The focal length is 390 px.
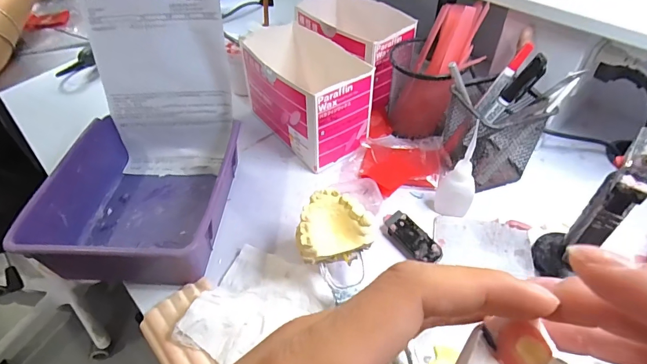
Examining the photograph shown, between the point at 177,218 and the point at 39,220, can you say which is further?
the point at 177,218

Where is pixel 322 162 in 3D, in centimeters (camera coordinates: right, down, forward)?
(-0.2, -2.2, 44.5)

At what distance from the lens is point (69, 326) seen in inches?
47.80

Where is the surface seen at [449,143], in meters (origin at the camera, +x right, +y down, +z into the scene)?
(0.143, -0.044, 0.443)

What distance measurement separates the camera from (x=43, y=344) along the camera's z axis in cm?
116.5

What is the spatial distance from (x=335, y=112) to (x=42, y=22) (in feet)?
2.451

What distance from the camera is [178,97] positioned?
41.7 centimetres

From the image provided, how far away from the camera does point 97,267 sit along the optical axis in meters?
0.324

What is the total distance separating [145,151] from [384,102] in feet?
0.999

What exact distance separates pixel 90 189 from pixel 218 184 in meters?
0.155

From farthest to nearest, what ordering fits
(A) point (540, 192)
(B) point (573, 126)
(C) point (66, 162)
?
1. (B) point (573, 126)
2. (A) point (540, 192)
3. (C) point (66, 162)

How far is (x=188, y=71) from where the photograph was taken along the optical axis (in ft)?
1.313

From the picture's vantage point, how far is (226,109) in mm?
424

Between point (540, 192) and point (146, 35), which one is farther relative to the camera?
point (540, 192)

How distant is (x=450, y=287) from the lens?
0.364 feet

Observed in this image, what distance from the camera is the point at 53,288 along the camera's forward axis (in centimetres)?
115.7

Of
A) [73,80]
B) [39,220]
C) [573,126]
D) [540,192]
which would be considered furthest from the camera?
[73,80]

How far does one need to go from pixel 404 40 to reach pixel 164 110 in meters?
0.296

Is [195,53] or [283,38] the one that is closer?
[195,53]

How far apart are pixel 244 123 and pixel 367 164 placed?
180 millimetres

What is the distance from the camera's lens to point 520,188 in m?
0.432

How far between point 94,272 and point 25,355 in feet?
3.742

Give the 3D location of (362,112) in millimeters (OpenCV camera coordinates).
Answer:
(44, -78, 440)
